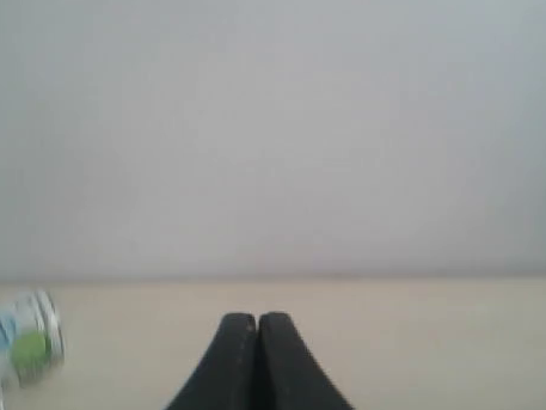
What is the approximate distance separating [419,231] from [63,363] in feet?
1.416

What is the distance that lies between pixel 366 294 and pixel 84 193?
0.349 metres

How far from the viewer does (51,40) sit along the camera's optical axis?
0.607 meters

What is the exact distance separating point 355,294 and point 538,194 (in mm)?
252

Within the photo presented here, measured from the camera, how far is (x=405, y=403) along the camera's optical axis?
1.696 ft

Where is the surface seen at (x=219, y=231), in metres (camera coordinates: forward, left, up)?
(0.706, 0.065, -0.032)

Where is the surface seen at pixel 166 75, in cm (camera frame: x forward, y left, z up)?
(63.1, 11.5, 14.0)

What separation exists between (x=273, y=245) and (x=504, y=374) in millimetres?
288

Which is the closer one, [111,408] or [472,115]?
[111,408]

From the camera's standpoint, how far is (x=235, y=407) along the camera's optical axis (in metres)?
0.083

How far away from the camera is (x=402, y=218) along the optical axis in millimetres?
721

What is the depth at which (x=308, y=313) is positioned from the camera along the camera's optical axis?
25.79 inches

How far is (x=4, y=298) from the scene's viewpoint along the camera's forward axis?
0.682 meters

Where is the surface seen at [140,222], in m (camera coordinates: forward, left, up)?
(0.694, 0.157, -0.021)

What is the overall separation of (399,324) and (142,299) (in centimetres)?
29.0

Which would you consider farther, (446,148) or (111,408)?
(446,148)

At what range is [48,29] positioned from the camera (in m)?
0.602

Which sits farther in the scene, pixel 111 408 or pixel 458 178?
pixel 458 178

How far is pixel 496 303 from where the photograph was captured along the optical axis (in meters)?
0.685

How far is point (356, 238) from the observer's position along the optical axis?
0.726 m

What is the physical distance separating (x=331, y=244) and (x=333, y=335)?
13.9cm
